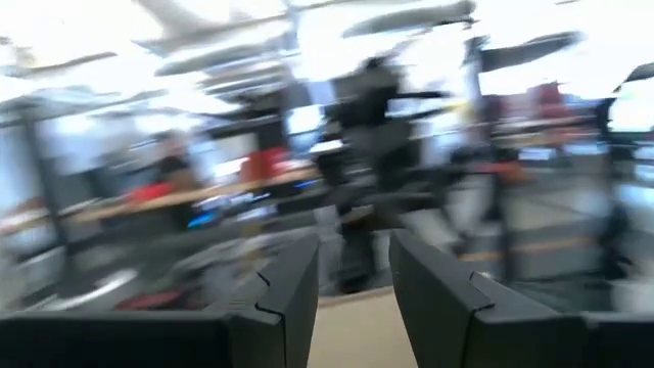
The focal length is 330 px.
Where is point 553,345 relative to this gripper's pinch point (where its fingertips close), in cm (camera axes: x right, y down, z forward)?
(1.9, 0.1, -6.7)

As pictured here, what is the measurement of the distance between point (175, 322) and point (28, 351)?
1.6 cm

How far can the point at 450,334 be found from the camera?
6.9cm

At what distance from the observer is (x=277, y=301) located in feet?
0.200

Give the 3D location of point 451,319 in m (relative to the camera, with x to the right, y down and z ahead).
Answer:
(0.025, 0.027, 0.068)

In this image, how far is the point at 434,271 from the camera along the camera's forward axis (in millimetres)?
76

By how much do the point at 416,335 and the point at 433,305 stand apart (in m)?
0.016

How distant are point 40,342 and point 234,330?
2.0cm

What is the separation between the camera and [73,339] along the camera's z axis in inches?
1.34

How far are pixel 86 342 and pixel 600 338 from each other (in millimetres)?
55

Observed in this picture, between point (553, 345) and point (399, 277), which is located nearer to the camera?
point (553, 345)

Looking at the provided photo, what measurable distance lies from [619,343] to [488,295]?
0.093 ft

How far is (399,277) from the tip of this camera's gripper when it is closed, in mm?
17

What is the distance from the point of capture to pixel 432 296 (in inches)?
2.99

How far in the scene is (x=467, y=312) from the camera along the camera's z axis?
0.203 feet

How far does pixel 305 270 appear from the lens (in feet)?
0.246

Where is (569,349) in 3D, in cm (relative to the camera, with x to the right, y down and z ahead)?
(2.9, 2.0, 4.0)

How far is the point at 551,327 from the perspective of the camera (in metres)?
0.043

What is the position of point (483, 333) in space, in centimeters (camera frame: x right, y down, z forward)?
(2.7, 2.5, 5.7)

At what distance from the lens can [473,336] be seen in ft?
0.197

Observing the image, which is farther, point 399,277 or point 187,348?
point 399,277
